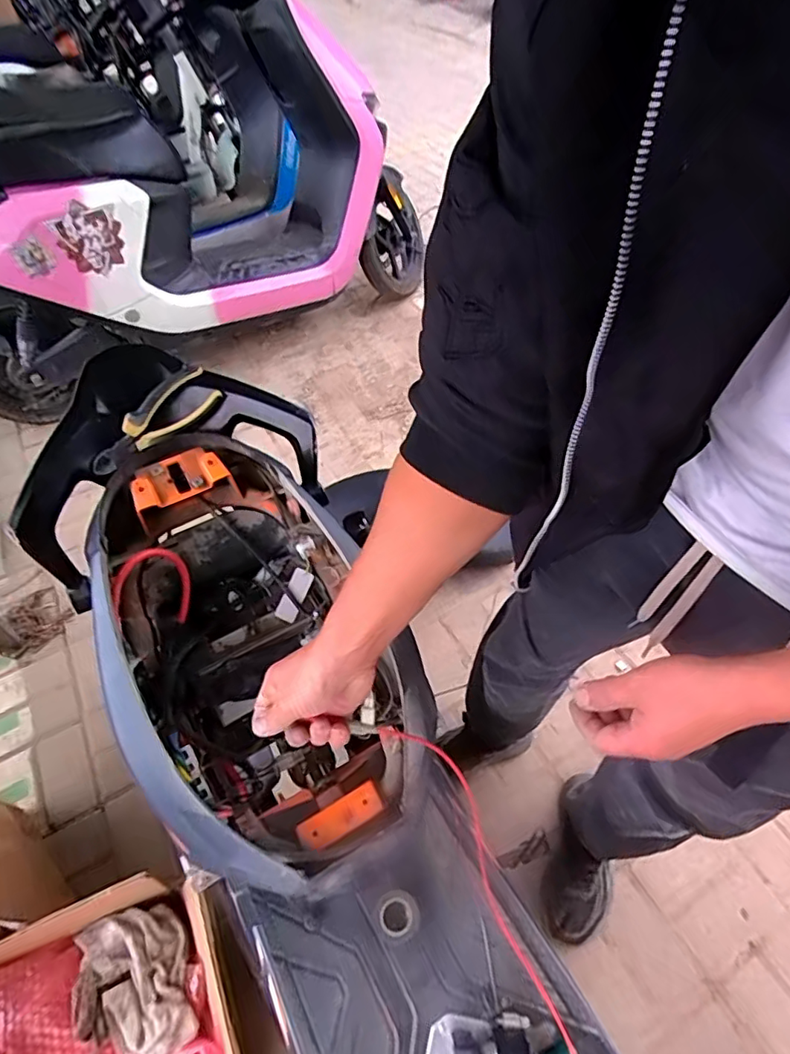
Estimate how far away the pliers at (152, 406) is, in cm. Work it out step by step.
Edge pixels: (92, 471), (221, 391)
Actual size across the line of sight ≈ 17.3 cm
Size in the image = √((221 - 92)² + (471 - 391)²) = 152 px
Focal length ≈ 550 px
Depth = focal length · actual size / size in the image = 550 · 17.3 / 152 = 62.6 cm
